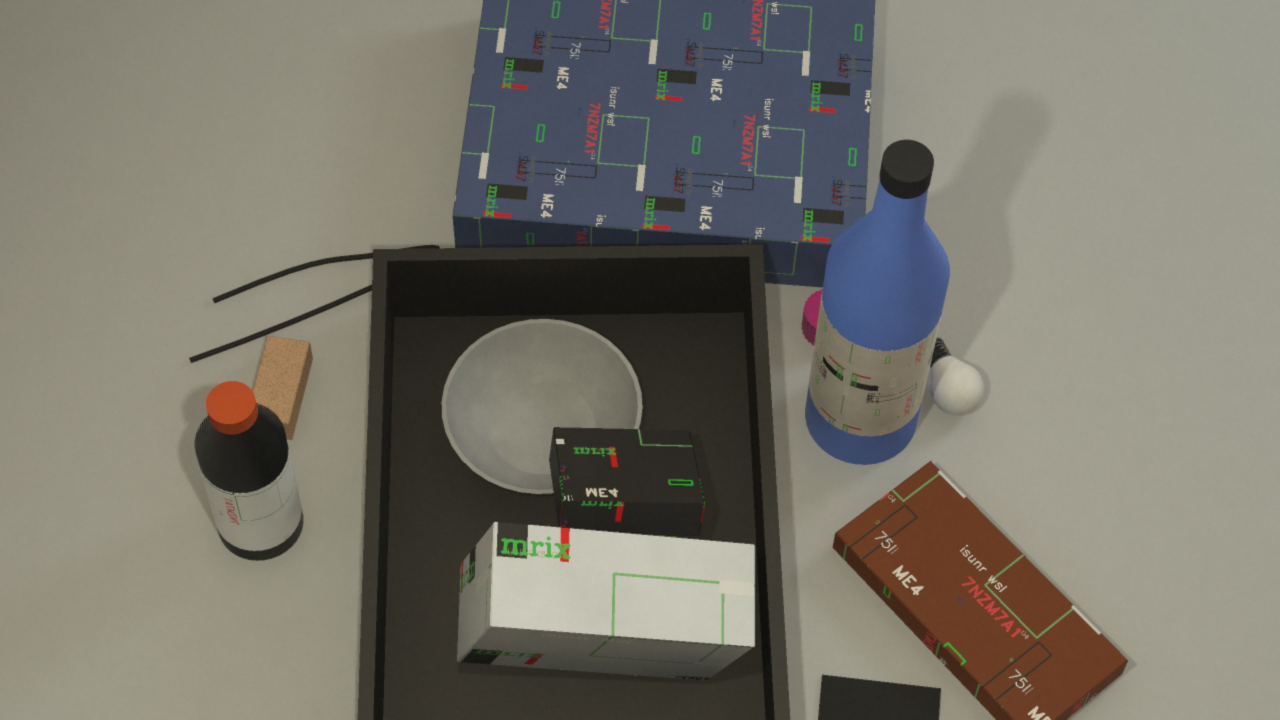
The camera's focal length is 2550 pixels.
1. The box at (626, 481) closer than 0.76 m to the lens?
No.
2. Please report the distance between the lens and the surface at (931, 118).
Close to 1.85 m.
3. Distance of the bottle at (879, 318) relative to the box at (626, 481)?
About 0.19 m, straight-line.
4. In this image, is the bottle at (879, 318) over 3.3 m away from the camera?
No.
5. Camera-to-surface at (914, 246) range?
The depth is 1.52 m.
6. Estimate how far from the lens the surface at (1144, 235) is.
I'd estimate 1.80 m.
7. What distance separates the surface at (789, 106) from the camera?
Roughly 1.79 m from the viewpoint.
